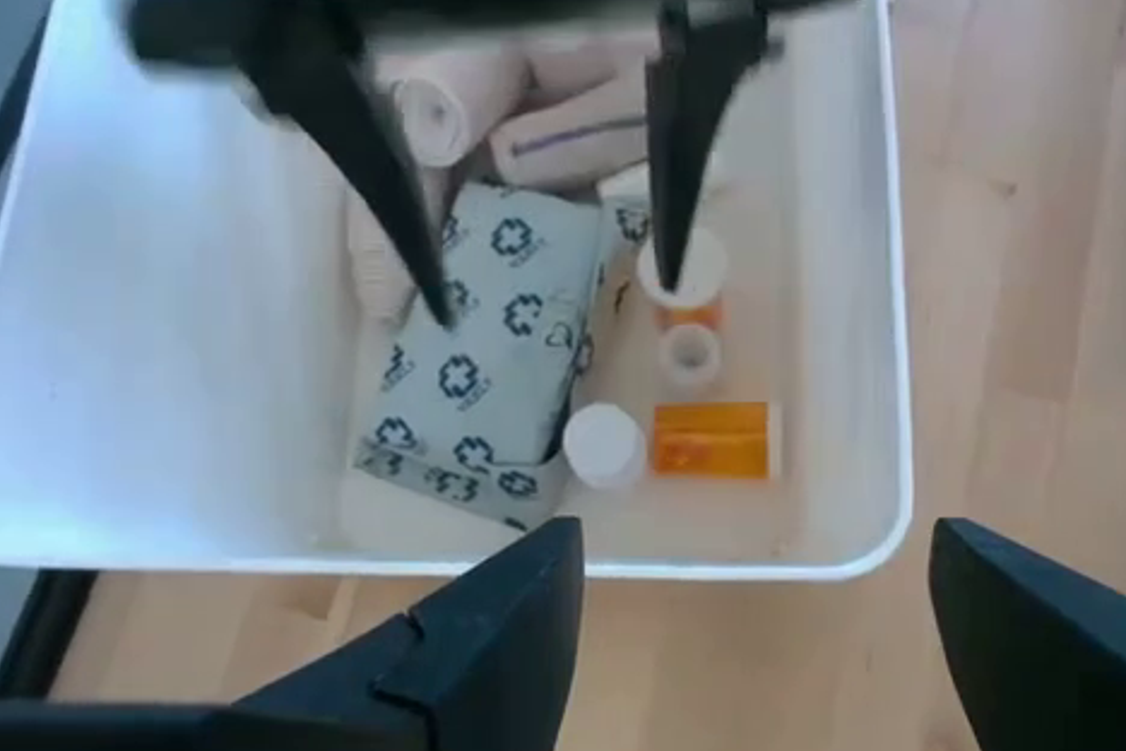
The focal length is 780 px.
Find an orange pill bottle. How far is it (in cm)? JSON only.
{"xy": [708, 444], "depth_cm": 42.1}
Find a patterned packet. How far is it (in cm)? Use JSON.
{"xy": [475, 367], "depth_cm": 43.2}
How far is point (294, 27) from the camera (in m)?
0.190
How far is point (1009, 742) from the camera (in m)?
0.083
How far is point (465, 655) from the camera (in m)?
0.067
